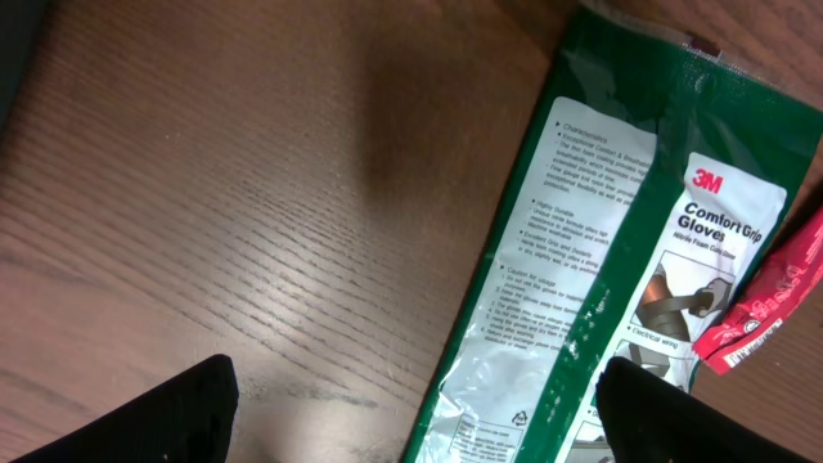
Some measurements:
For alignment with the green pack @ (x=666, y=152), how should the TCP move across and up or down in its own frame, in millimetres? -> right: 115 millimetres / up: 22 millimetres
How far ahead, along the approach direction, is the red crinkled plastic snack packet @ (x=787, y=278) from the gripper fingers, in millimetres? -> 100 millimetres
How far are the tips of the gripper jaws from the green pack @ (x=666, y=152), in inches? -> 6.4 inches
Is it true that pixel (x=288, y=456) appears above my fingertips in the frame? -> no
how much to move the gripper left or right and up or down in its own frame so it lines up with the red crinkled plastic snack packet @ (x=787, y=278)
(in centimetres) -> right: 18.2 centimetres / down: 3.7 centimetres
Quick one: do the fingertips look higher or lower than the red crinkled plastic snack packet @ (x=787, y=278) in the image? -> lower
